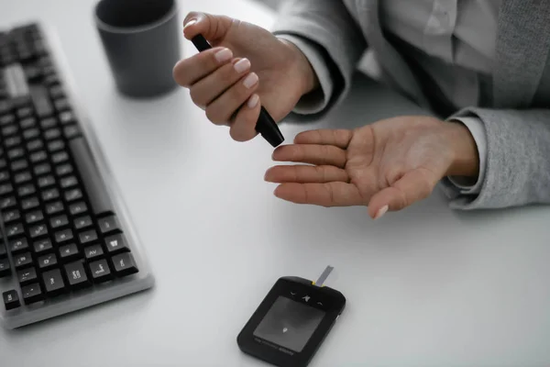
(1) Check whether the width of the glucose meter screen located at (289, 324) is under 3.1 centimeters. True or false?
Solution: false
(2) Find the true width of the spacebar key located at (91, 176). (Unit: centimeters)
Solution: approximately 1.5 centimeters
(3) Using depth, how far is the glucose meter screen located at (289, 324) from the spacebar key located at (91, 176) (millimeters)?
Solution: approximately 242 millimeters
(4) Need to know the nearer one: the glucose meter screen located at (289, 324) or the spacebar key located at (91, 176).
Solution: the glucose meter screen
